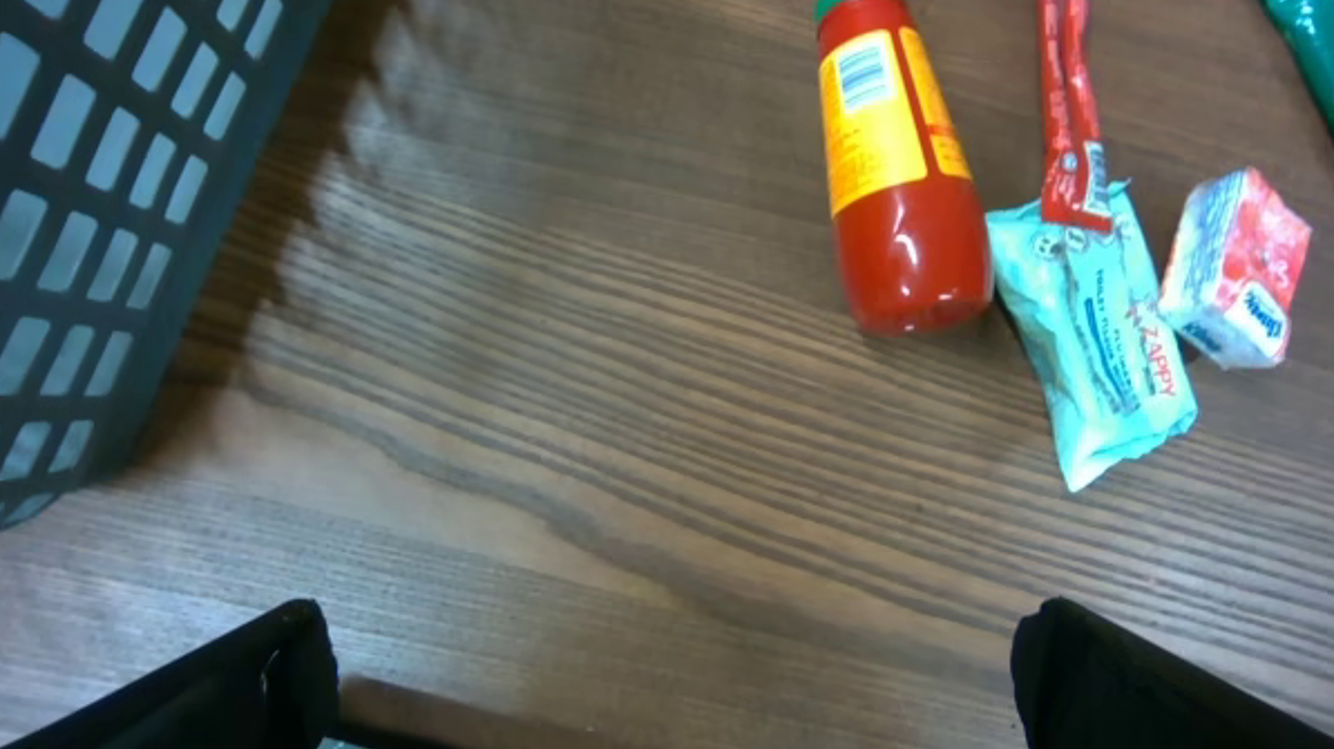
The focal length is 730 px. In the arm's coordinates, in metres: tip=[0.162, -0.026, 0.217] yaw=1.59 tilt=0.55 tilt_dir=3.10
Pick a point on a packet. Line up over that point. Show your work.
Packet: at (1243, 238)
Going straight down, the gripper lands at: (661, 506)
Offset right in the picture ≈ 0.246 m
Offset up in the picture ≈ 0.117 m
Picture right, in the arm's axes = (cos(yaw), sin(yaw)) = (cos(1.59), sin(1.59)) = (-0.019, 1.000)
Picture up, in the arm's axes = (-sin(yaw), cos(yaw)) = (-1.000, -0.019)
Move = offset right * picture right + offset up * picture up = 0.246 * (-0.019, 1.000) + 0.117 * (-1.000, -0.019) = (-0.122, 0.244) m
New position = tip + move = (0.162, -0.026) + (-0.122, 0.244) = (0.040, 0.218) m
Length of the move = sqrt((-0.122)^2 + 0.244^2) = 0.273 m
Already lined up (within 0.02 m)? 0.273 >= 0.02, so no
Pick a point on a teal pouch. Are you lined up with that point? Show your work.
Teal pouch: at (1078, 289)
Going straight down, the gripper lands at: (661, 506)
Offset right in the picture ≈ 0.179 m
Offset up in the picture ≈ 0.097 m
Picture right, in the arm's axes = (cos(yaw), sin(yaw)) = (cos(1.59), sin(1.59)) = (-0.019, 1.000)
Picture up, in the arm's axes = (-sin(yaw), cos(yaw)) = (-1.000, -0.019)
Move = offset right * picture right + offset up * picture up = 0.179 * (-0.019, 1.000) + 0.097 * (-1.000, -0.019) = (-0.100, 0.177) m
New position = tip + move = (0.162, -0.026) + (-0.100, 0.177) = (0.062, 0.151) m
Length of the move = sqrt((-0.100)^2 + 0.177^2) = 0.203 m
Lined up (within 0.02 m)? 0.203 >= 0.02, so no
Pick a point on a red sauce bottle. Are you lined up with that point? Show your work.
Red sauce bottle: at (910, 217)
Going straight down, the gripper lands at: (661, 506)
Offset right in the picture ≈ 0.095 m
Offset up in the picture ≈ 0.117 m
Picture right, in the arm's axes = (cos(yaw), sin(yaw)) = (cos(1.59), sin(1.59)) = (-0.019, 1.000)
Picture up, in the arm's axes = (-sin(yaw), cos(yaw)) = (-1.000, -0.019)
Move = offset right * picture right + offset up * picture up = 0.095 * (-0.019, 1.000) + 0.117 * (-1.000, -0.019) = (-0.119, 0.093) m
New position = tip + move = (0.162, -0.026) + (-0.119, 0.093) = (0.043, 0.067) m
Length of the move = sqrt((-0.119)^2 + 0.093^2) = 0.151 m
Lined up (within 0.02 m)? 0.151 >= 0.02, so no
